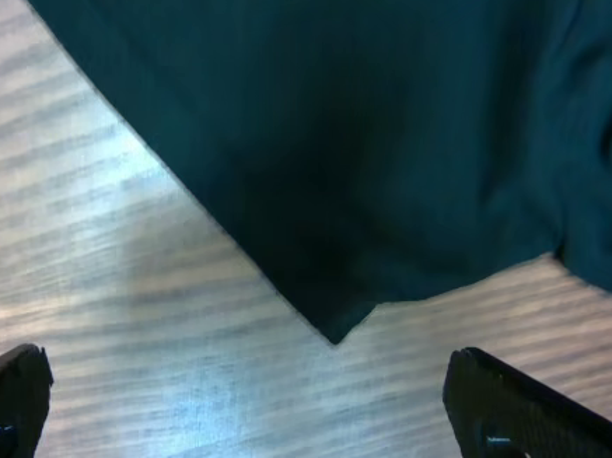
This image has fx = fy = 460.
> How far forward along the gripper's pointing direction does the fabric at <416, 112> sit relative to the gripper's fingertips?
Looks like 0.073 metres.
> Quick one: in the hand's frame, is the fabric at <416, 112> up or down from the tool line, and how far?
Go 0.037 metres up.
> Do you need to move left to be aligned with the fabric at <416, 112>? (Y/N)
N
